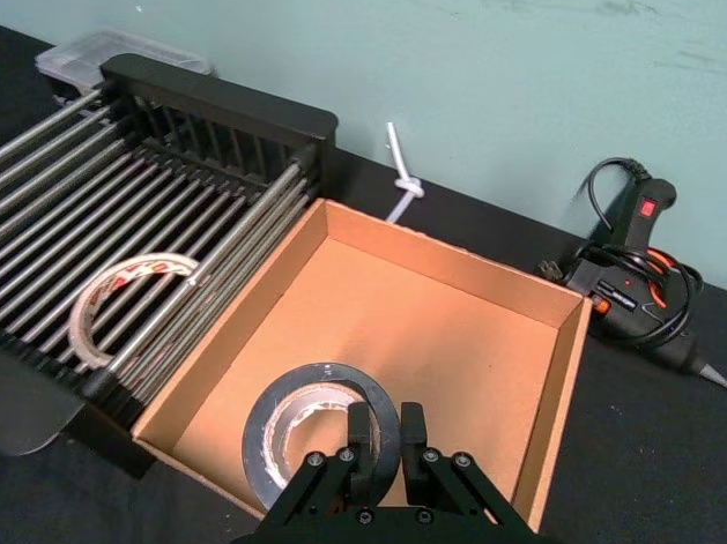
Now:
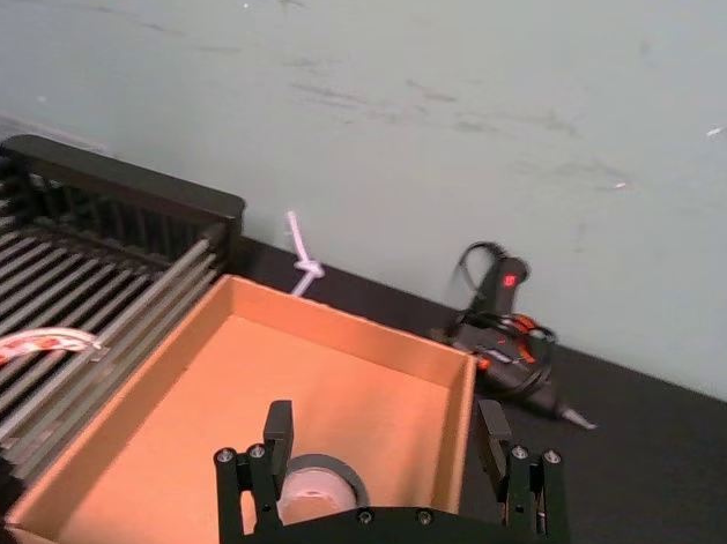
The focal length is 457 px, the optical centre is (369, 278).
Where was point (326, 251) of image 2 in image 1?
[427, 167]
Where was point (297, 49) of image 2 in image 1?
out of view
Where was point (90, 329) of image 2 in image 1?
[195, 254]
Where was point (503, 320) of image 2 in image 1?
[633, 257]
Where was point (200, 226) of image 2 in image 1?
[292, 147]
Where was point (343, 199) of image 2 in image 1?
[448, 108]
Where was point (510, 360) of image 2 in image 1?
[636, 305]
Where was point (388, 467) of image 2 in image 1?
[482, 410]
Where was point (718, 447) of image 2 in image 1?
out of view
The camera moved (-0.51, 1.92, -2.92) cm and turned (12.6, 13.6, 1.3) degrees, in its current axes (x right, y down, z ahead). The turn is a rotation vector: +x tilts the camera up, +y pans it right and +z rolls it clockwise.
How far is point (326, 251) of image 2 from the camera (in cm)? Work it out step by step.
Same point in image 1: (427, 167)
Lens distortion: small
Without the rotation = (427, 167) rotated by (-12.6, -13.6, -1.3) degrees = (316, 270)
Shift in y = 270 - 251 = 19 px
Pixels from centre = 270 - 278 = -8 px
Depth = (focal length · move down - pixels from centre · move ahead) / shift = (457 · 1.92 - (-8) · (-2.92)) / 19 = (877.44 - 23.36) / 19 = 854.08 / 19 = 45.0 cm
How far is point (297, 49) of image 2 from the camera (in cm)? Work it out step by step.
Same point in image 1: out of view, so can't triangulate
Depth by eye ≈ 35.2 cm
